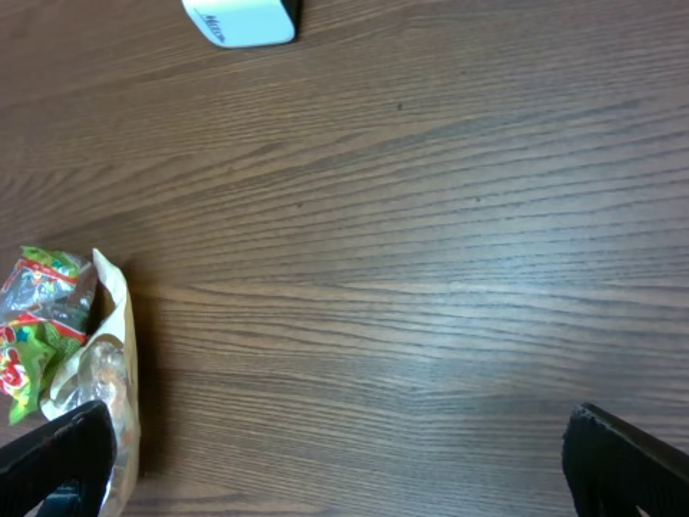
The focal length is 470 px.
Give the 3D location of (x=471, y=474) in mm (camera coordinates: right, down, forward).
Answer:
(84, 143, 310)

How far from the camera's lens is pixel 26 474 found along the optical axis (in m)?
0.069

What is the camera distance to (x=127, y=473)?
1.122 ft

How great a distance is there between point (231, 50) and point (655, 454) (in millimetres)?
447

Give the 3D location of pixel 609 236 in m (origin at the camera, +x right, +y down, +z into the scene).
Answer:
(0.170, -0.014, 0.301)

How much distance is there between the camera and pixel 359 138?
1.215 ft

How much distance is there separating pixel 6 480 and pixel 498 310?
0.295 m

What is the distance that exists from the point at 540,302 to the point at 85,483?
28.6cm

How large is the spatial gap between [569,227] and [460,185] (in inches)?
3.07

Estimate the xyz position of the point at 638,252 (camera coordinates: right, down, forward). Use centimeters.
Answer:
(18.4, -0.4, 29.4)

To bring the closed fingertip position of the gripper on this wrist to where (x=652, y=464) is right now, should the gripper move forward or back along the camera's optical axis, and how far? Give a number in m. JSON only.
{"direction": "back", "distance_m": 0.025}

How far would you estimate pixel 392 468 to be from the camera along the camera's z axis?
0.327 m

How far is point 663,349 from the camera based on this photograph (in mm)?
282

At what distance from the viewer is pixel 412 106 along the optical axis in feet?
1.177

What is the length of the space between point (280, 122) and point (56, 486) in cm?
35.7

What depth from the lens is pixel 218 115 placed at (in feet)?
1.385

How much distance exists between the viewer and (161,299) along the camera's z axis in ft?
1.363

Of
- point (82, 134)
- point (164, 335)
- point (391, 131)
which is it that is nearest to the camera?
point (391, 131)

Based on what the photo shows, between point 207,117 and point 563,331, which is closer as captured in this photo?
point 563,331

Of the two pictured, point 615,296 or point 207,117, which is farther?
point 207,117

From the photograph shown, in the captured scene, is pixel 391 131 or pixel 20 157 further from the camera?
pixel 20 157

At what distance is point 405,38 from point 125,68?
294 mm

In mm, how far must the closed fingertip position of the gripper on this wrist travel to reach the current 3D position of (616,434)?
51

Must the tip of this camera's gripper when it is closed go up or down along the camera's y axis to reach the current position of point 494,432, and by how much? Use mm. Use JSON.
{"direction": "down", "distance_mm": 80}

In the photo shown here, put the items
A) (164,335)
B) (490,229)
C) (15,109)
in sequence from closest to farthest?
1. (490,229)
2. (164,335)
3. (15,109)

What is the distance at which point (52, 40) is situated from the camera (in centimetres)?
51.9

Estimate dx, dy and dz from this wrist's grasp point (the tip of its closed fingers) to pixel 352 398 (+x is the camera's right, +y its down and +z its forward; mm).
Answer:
(8, 69, 249)
